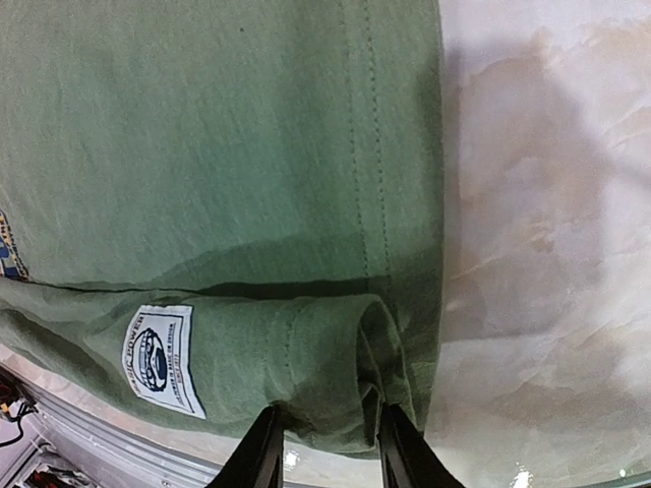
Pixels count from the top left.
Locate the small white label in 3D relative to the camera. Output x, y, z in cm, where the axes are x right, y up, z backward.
[-5.7, -3.4, -10.4]

